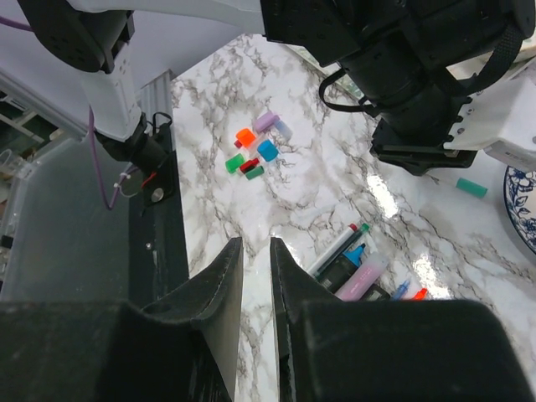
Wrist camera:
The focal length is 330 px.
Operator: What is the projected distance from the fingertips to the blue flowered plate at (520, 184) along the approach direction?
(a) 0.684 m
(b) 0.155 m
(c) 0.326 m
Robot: b
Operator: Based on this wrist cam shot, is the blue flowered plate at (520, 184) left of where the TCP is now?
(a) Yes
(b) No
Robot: b
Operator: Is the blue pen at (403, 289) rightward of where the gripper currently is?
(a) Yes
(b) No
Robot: a
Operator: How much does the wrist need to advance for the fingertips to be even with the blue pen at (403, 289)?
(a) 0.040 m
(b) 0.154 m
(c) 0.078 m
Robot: c
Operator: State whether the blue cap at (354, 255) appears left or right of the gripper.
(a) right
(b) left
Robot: a
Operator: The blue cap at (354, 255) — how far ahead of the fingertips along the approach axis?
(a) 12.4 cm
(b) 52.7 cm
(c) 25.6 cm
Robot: a
